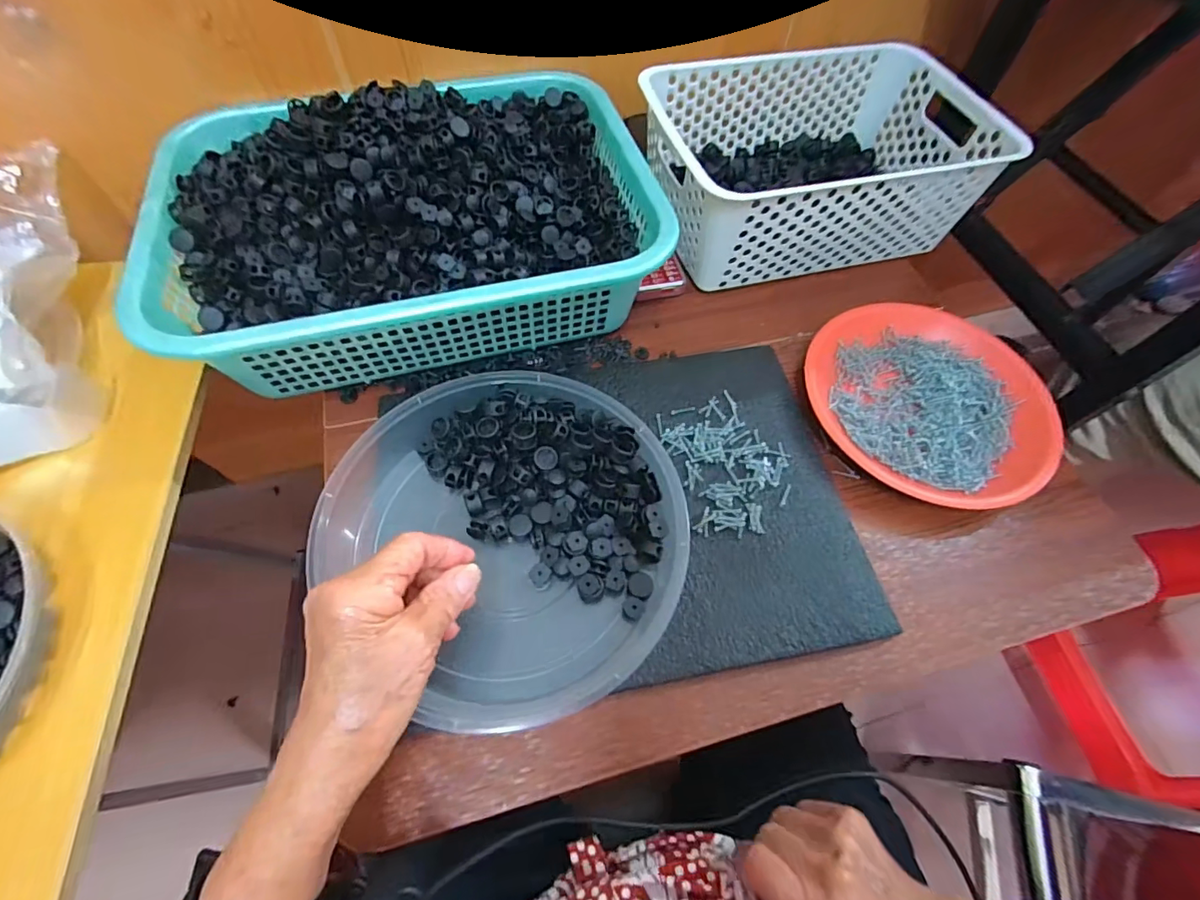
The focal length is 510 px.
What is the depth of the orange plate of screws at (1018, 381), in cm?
42.0
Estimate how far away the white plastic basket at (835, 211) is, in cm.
50.8
